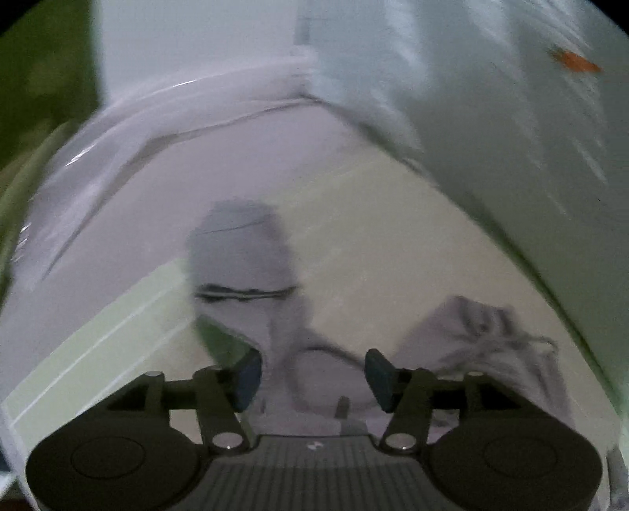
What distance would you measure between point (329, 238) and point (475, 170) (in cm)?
26.0

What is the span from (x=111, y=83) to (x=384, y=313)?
1.612 feet

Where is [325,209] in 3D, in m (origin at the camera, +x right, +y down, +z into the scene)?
(0.008, -0.079, 0.347)

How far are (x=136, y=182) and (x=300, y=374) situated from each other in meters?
0.33

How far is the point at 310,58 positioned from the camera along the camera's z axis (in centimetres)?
46.3

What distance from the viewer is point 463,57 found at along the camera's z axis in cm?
28.1

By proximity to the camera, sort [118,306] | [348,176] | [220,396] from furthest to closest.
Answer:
[348,176] > [118,306] > [220,396]

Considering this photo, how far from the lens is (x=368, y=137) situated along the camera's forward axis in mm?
481

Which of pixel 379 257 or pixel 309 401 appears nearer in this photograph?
pixel 309 401

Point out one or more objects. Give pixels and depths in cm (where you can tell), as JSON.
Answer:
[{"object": "pale grey garment", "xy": [244, 256]}, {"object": "rumpled lavender blanket", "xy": [157, 130], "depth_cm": 33.9}]

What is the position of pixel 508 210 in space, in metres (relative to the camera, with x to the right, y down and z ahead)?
(0.289, -0.097, 0.368)

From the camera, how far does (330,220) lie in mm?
338

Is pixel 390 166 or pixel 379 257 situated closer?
pixel 379 257

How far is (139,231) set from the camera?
0.955 feet

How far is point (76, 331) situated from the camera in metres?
0.21

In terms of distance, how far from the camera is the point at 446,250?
0.36 m

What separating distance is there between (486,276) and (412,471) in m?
0.38

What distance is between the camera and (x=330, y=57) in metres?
0.44
